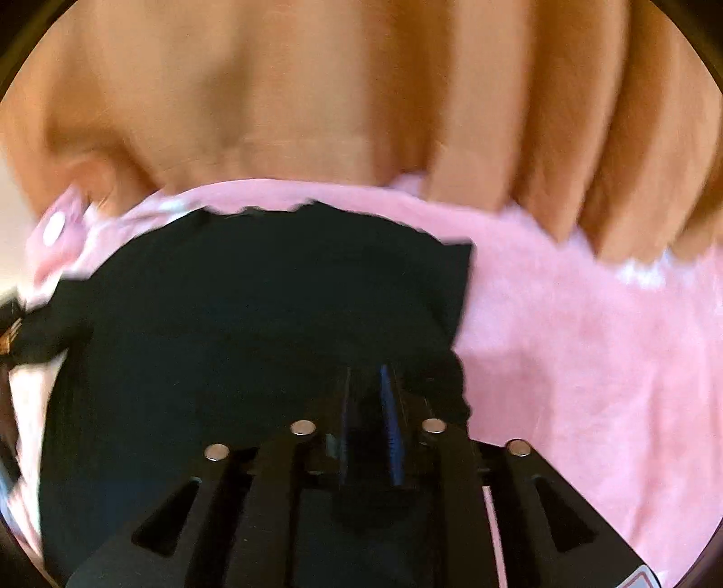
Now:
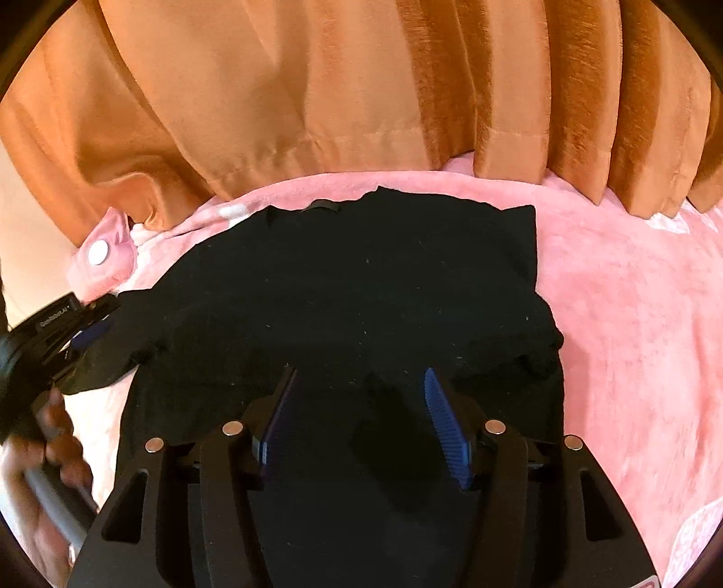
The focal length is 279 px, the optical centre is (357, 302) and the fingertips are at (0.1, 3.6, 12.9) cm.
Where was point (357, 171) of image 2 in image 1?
[298, 179]
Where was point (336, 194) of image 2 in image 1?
[271, 202]
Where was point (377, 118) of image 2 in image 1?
[323, 124]
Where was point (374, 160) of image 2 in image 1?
[316, 169]
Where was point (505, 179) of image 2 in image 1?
[456, 205]
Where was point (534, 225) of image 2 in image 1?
[469, 265]
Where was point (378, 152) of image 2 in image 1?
[321, 161]
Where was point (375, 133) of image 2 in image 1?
[320, 140]
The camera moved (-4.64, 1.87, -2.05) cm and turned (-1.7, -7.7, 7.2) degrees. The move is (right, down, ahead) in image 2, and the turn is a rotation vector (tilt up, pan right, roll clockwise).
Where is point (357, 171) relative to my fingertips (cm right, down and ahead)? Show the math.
Same point in image 1: (298, 179)
Lens distortion: too large to triangulate
Depth by eye ≈ 30.6 cm
Right of the camera ≈ 0.0 cm
Down from the camera ≈ -15.6 cm
From the fingertips = (right, down, depth) - fingertips = (0.0, -15.6, 30.6) - (0.1, 3.6, 12.9) = (-0.1, -19.2, 17.7) cm
If I closed now, would that point be between the fingertips? no
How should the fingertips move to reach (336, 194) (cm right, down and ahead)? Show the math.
Same point in image 1: (271, 202)
Lens distortion: too large to triangulate
Depth by eye ≈ 28.8 cm
Right of the camera ≈ -2.3 cm
Down from the camera ≈ -11.8 cm
From the fingertips = (right, down, depth) - fingertips = (-2.3, -11.8, 28.8) - (0.1, 3.6, 12.9) = (-2.4, -15.4, 15.9) cm
If I closed now, would that point be between the fingertips? no
